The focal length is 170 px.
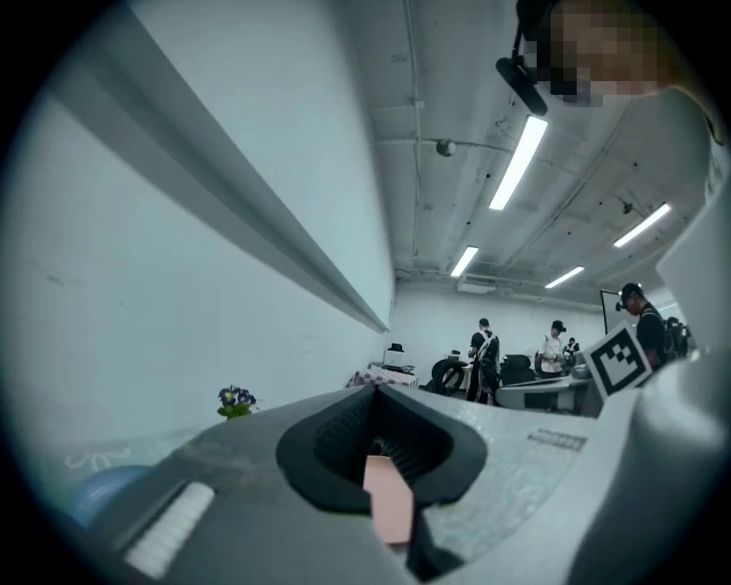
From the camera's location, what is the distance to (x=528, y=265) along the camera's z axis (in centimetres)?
358.7

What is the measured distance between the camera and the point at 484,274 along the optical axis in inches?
160.81

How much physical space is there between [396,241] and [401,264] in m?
1.00

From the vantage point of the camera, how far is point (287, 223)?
60.3cm

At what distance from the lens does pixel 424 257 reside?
13.308ft

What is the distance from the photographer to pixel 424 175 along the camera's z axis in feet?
6.59

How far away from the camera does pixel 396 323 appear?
16.131 ft

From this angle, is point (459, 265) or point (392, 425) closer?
point (392, 425)

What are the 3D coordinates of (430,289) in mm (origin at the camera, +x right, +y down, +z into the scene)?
(1757, -201, 5013)

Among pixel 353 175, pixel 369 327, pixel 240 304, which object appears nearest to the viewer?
pixel 240 304

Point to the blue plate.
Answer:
[97,491]

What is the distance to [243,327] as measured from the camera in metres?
0.56

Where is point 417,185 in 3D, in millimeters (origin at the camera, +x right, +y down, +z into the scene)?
(585, -1413, 1935)

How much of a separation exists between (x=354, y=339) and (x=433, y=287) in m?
3.72

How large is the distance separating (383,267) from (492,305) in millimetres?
3985

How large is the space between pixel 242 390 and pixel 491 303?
5774mm

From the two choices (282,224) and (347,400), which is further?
(282,224)

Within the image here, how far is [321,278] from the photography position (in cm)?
112.7
